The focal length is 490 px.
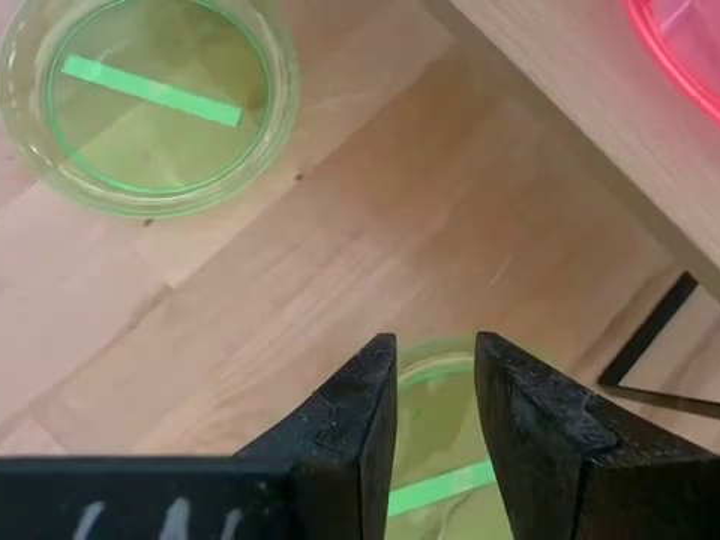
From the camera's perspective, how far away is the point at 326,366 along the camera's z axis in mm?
267

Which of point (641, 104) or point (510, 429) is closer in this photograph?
point (510, 429)

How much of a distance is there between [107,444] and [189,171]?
0.150m

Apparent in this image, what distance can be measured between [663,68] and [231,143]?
8.54 inches

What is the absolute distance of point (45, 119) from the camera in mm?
275

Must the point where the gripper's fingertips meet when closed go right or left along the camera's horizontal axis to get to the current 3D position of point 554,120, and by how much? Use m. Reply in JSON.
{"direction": "right", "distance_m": 0.042}

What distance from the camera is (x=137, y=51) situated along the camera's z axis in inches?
11.20

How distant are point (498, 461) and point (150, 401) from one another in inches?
8.66

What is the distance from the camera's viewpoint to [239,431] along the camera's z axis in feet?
0.848

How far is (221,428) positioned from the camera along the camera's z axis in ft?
0.847

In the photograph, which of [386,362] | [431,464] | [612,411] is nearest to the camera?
[612,411]

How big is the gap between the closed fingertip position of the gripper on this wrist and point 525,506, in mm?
39

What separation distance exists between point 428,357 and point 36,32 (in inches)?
11.14

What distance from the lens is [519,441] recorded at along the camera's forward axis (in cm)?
7.6

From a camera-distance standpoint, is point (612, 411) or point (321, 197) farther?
point (321, 197)

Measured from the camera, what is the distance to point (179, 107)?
28.2 cm

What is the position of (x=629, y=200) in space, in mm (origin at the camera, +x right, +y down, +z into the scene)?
(83, -22, 144)

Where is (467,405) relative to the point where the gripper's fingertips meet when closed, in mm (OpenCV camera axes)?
(43, 56, 158)

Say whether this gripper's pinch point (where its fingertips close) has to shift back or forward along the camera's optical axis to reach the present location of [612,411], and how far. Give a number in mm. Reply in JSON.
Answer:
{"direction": "back", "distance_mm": 43}

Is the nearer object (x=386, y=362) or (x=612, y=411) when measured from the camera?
(x=612, y=411)

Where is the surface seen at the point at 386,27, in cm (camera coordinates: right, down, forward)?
(1.6, -14.8, 29.7)

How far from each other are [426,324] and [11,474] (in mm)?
245

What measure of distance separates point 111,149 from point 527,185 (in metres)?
0.238

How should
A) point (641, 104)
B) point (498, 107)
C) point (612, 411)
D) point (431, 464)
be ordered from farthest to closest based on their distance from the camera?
point (498, 107) → point (431, 464) → point (641, 104) → point (612, 411)

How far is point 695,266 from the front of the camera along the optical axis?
0.468ft

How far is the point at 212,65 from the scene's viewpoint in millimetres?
286

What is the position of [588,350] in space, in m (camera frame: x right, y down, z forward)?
(0.135, 0.047, 0.276)
